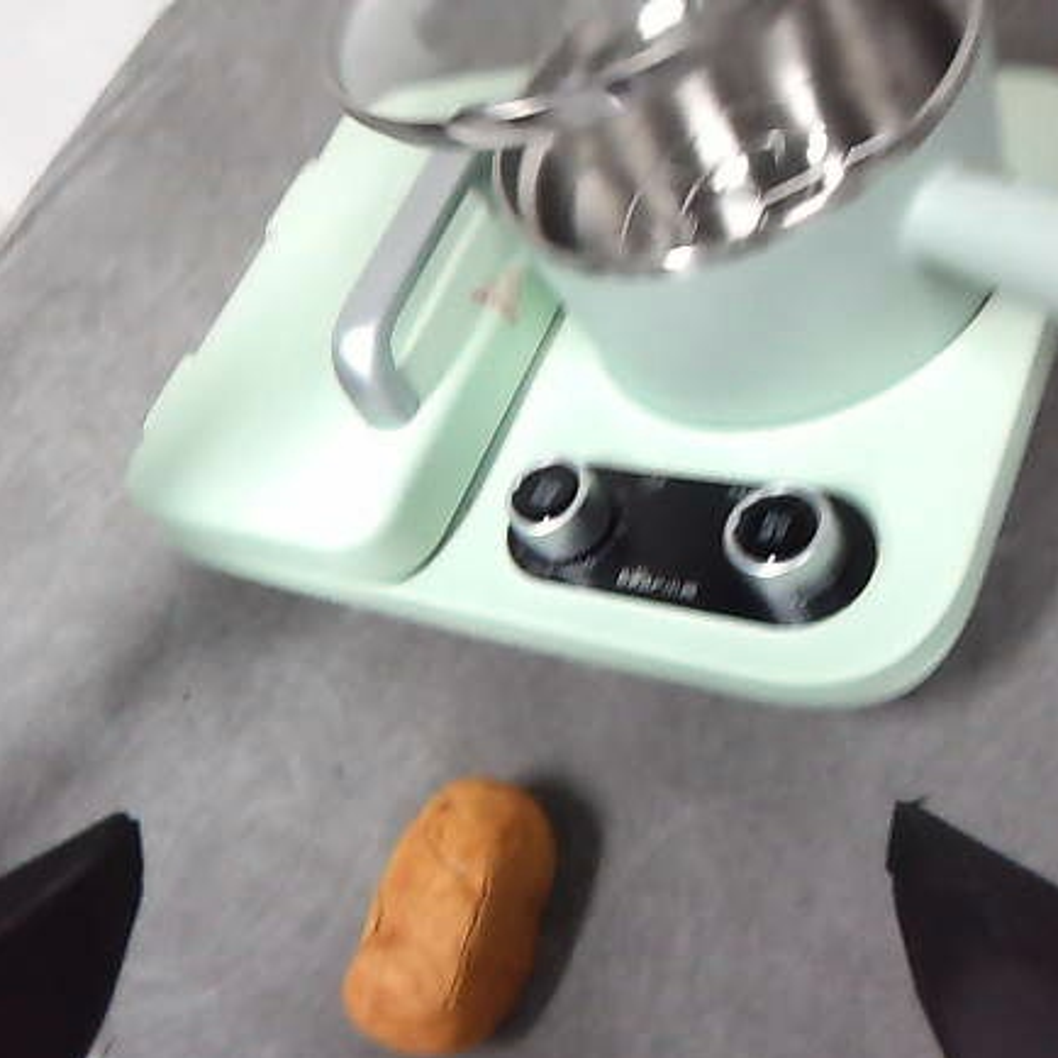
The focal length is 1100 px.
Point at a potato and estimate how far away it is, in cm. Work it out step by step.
Position in the image: (447, 915)
Opposite edges: (410, 1055), (508, 782)
Apparent size = sqrt((508 - 410)^2 + (1055 - 782)^2) = 290 px
True size: about 9.1 cm
Distance from the camera = focal length * true size / apparent size = 1100 * 9.1 / 290 = 34.5 cm
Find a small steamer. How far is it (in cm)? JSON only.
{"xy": [752, 235], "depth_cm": 30.0}
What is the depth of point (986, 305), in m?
0.35
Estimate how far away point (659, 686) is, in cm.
40.7
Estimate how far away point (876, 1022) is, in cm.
31.9
